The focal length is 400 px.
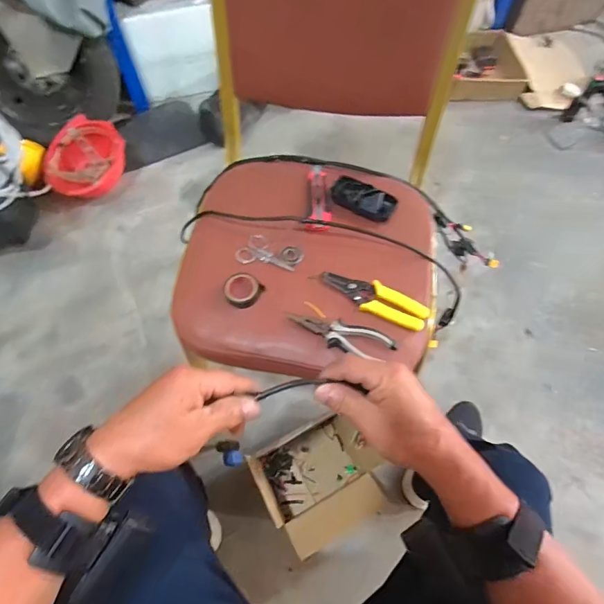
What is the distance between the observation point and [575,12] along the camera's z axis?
1492mm

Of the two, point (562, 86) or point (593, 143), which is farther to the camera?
point (562, 86)

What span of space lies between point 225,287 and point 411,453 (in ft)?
1.154

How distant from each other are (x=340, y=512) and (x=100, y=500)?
58.9 cm

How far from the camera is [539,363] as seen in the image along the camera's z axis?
39.95 inches

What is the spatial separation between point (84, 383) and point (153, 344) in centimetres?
17.5

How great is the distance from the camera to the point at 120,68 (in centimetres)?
127.1

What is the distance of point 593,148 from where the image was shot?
126.5 centimetres

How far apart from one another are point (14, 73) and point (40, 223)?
0.450m

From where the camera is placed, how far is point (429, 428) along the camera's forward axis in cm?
32.6

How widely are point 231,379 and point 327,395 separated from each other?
0.087 m

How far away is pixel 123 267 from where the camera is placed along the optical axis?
106.6 centimetres

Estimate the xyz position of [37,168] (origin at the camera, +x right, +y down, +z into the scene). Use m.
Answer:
(-0.791, -0.398, 1.191)

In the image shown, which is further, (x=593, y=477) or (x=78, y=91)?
(x=78, y=91)

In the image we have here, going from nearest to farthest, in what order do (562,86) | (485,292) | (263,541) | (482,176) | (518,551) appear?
(518,551) → (263,541) → (485,292) → (482,176) → (562,86)

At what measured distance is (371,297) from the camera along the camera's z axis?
57.9 centimetres

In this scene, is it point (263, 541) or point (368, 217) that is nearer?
point (368, 217)

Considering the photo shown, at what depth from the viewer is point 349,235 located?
631 mm

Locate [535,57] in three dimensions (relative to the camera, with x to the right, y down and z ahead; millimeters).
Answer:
(866, -907, 1478)

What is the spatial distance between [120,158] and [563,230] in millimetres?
1245

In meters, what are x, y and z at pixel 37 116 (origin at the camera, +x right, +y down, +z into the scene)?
(-0.828, -0.581, 1.250)

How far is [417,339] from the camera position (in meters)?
0.561

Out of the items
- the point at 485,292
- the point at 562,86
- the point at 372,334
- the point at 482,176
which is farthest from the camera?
the point at 562,86
